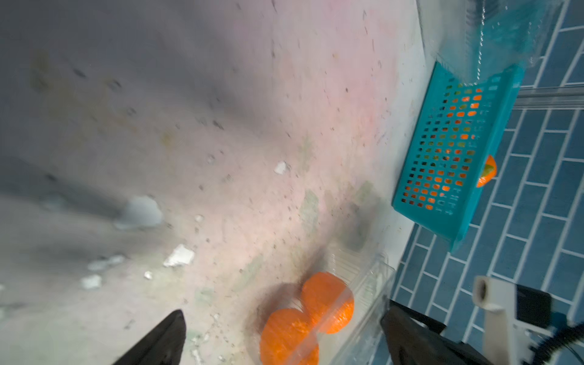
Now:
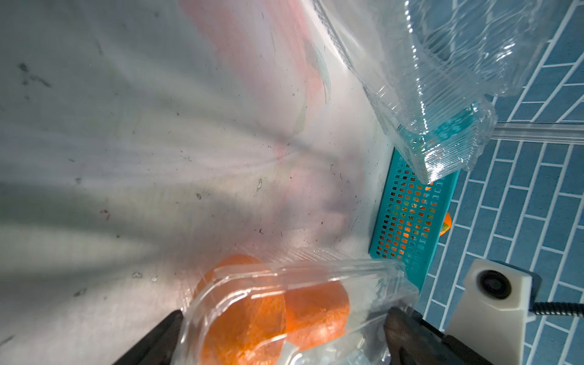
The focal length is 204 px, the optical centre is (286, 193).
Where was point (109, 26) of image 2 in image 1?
out of view
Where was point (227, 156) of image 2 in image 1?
out of view
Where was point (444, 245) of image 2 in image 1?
[478, 226]
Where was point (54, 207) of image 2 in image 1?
out of view
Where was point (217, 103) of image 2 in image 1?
out of view
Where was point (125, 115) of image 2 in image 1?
out of view
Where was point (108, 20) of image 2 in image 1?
out of view
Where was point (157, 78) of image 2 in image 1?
out of view
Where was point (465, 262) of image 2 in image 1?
[505, 245]
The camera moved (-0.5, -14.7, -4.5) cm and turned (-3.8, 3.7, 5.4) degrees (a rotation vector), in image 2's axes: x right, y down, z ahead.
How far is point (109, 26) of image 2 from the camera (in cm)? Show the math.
Match in image 1: out of view, so can't triangulate
Estimated depth: about 7.8 cm
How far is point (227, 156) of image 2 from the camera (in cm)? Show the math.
Match in image 1: out of view, so can't triangulate
Estimated depth: about 12.7 cm
